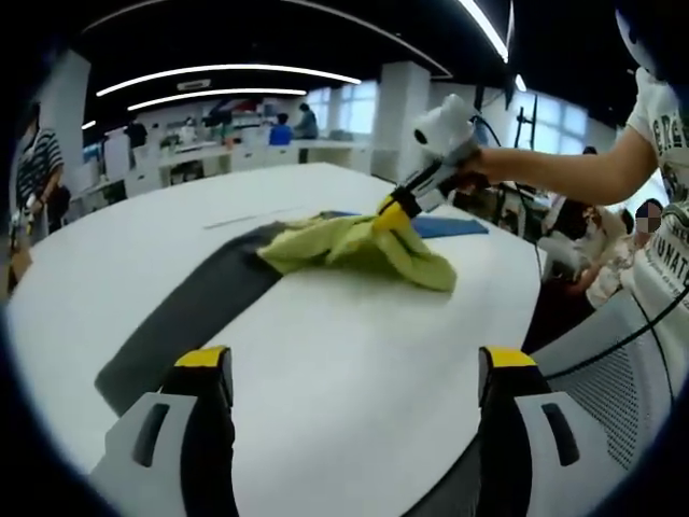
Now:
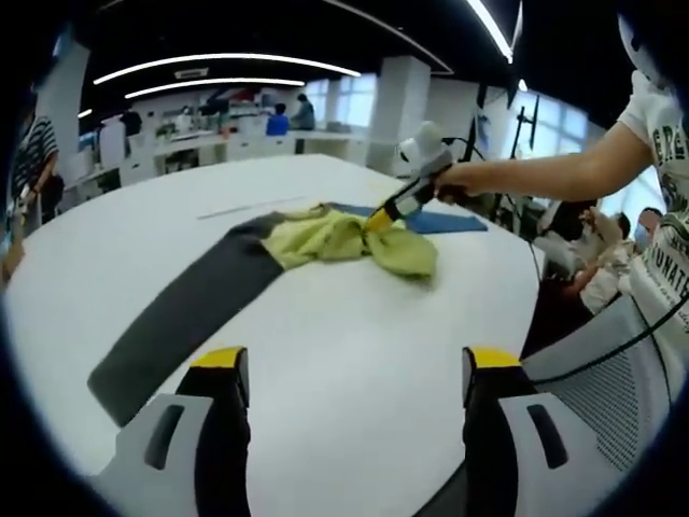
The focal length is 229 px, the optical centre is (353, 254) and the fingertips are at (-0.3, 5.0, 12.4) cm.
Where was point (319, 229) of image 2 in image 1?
[320, 236]
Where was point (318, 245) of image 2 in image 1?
[319, 252]
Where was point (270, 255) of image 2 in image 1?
[271, 263]
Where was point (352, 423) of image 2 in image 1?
[349, 423]
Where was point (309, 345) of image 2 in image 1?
[307, 347]
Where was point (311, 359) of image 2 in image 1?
[308, 361]
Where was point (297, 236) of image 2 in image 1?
[298, 243]
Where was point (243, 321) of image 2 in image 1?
[241, 325]
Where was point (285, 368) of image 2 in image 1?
[281, 370]
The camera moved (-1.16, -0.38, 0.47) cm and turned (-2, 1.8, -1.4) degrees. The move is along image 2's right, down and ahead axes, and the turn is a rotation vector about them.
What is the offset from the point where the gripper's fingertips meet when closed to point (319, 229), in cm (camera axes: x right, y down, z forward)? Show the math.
Match in image 1: (320, 236)
Lens distortion: small
Corrected for the turn = (320, 236) rotated by (2, -1.8, 1.4) degrees = (313, 227)
Disparity in x = 313 - 319 = -6 px, too small to triangulate
Estimated depth ≈ 36.5 cm
Right of the camera = (x - centre x) · depth / focal length = (319 - 353) · 36.5 / 229 = -5.4 cm
Down from the camera = (y - centre y) · depth / focal length = (229 - 254) · 36.5 / 229 = -4.0 cm
From the fingertips = (right, down, depth) - fingertips = (-5.4, -4.0, 36.5) - (-0.3, 5.0, 12.4) = (-5.1, -9.0, 24.1) cm
Between the fingers? no
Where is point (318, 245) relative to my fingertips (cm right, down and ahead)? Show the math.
Match in image 1: (319, 252)
Lens distortion: small
Corrected for the turn = (319, 252) rotated by (2, -1.8, 1.4) degrees = (312, 243)
Disparity in x = 312 - 318 = -6 px, too small to triangulate
Estimated depth ≈ 34.2 cm
Right of the camera = (x - centre x) · depth / focal length = (318 - 353) · 34.2 / 229 = -5.2 cm
Down from the camera = (y - centre y) · depth / focal length = (245 - 254) · 34.2 / 229 = -1.3 cm
From the fingertips = (right, down, depth) - fingertips = (-5.2, -1.3, 34.2) - (-0.3, 5.0, 12.4) = (-4.9, -6.3, 21.8) cm
Between the fingers? no
